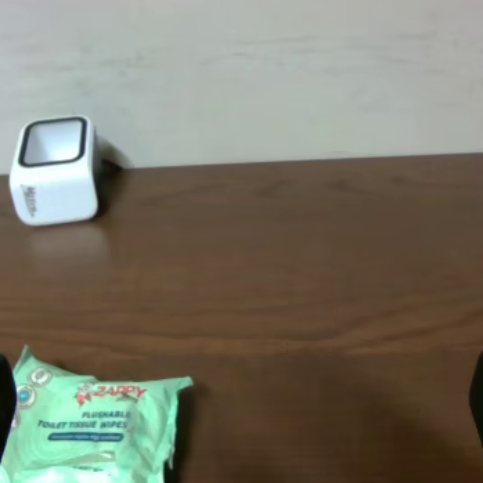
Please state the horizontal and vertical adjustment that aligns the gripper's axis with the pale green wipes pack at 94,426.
7.9 centimetres left, 12.6 centimetres down.
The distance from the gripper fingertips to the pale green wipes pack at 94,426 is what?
18.1 centimetres.
